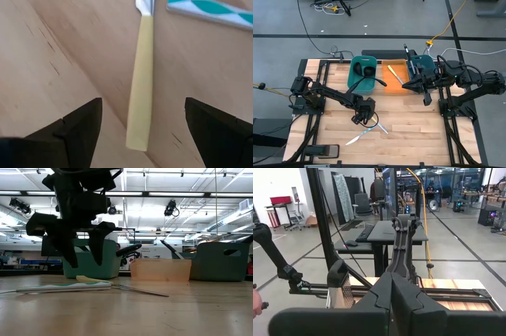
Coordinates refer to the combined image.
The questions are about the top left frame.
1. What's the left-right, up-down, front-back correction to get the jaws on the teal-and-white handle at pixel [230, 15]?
The teal-and-white handle at pixel [230, 15] is 6.5cm right, 5.7cm up and 3.5cm forward.
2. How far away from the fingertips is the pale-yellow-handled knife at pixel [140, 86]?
3.6cm.
